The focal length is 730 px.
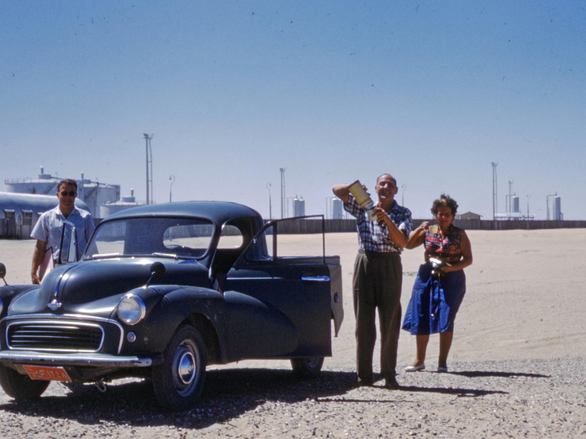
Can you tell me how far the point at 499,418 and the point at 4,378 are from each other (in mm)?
4149

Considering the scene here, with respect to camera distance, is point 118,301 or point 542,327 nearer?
point 118,301

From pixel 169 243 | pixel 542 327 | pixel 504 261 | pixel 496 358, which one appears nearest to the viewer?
pixel 169 243

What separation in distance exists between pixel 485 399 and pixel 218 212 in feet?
10.0

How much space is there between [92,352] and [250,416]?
1.32 m

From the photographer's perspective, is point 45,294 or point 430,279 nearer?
point 45,294

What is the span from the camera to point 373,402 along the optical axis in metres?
6.13

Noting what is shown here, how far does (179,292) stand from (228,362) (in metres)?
0.86

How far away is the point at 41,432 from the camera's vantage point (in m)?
5.19

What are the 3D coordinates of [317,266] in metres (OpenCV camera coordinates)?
(0.24, 0.46, 7.05)

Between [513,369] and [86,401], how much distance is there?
4777 mm

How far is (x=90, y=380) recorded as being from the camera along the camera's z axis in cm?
584

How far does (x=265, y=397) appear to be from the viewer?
6577mm

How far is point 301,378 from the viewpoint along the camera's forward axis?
26.0ft

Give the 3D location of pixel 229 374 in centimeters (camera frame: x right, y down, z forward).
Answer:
(-73, 179, 836)

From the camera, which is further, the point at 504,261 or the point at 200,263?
the point at 504,261

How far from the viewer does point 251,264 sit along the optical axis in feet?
23.0

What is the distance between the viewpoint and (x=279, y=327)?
22.5 ft

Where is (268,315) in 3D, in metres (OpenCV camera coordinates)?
(-0.23, 0.90, 6.81)

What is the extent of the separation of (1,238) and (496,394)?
52717 millimetres

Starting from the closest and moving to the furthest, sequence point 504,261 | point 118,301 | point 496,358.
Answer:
point 118,301
point 496,358
point 504,261

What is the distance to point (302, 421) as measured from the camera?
5466mm

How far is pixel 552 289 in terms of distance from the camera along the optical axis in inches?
691
